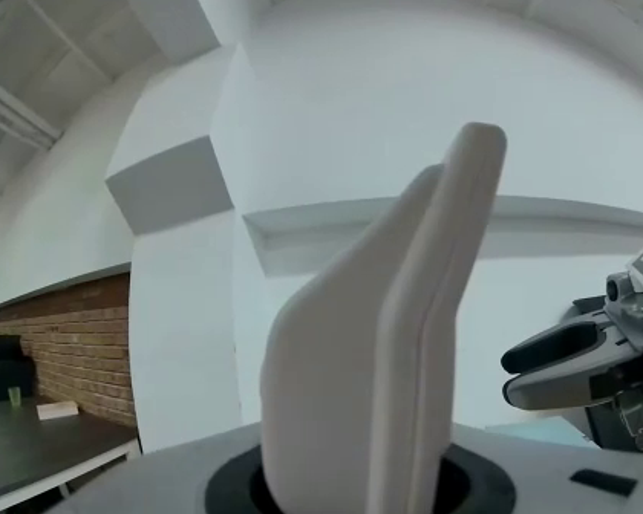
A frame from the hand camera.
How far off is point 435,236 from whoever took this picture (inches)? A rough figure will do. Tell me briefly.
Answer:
Point 435,236 appears at a camera distance of 2 inches.
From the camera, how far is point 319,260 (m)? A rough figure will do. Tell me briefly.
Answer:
Measured from the camera, point 319,260 is 0.76 metres away.
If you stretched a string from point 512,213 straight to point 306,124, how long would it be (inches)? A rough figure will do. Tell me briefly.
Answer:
The real-world distance between point 512,213 and point 306,124 is approximately 30 inches.
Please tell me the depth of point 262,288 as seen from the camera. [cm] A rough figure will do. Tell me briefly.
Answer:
Along the camera's viewing axis, point 262,288 is 73 centimetres out.
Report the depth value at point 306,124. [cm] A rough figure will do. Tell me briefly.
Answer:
Point 306,124 has a depth from the camera of 73 centimetres.
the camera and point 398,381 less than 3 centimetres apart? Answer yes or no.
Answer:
No
